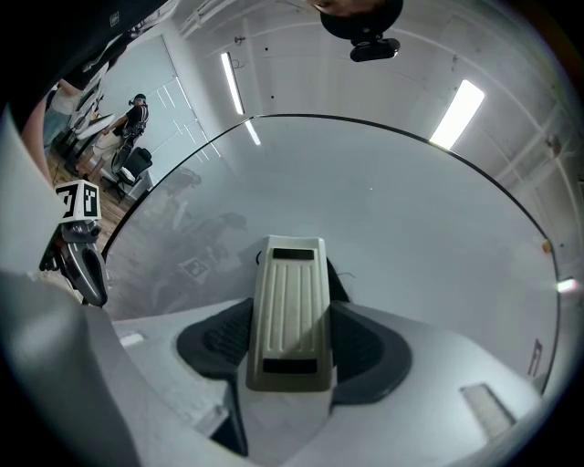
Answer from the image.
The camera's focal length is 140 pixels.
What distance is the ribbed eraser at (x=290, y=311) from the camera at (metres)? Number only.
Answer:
0.08
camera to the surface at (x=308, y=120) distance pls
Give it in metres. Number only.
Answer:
0.39
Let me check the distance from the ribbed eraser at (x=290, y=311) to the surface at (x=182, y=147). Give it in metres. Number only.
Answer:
4.36
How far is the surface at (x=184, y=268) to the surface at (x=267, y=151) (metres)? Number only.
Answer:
0.29
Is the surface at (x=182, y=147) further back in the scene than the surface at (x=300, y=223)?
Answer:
yes
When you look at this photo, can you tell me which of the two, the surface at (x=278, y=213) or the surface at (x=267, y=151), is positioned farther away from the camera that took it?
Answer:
surface at (x=267, y=151)
